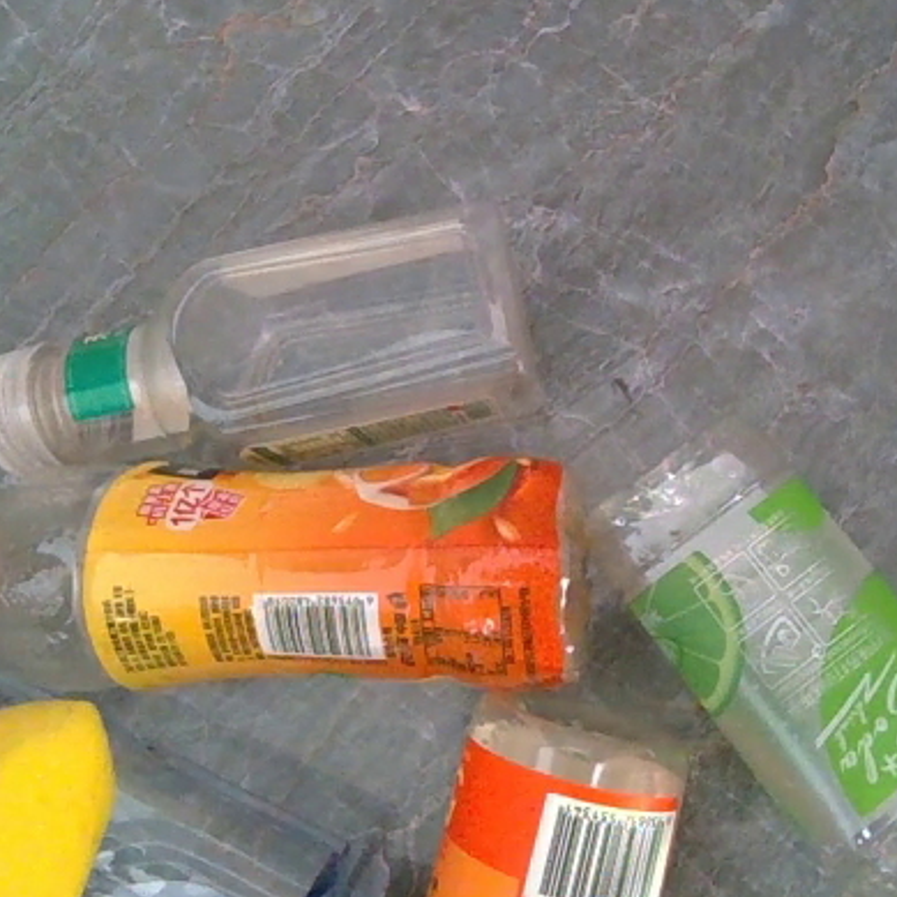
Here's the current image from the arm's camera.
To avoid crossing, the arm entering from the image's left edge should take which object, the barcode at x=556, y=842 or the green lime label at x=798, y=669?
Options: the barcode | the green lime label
the barcode

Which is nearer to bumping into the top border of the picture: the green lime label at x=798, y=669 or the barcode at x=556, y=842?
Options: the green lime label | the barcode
the green lime label

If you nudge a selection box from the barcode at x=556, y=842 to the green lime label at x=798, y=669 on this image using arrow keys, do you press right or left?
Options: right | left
right

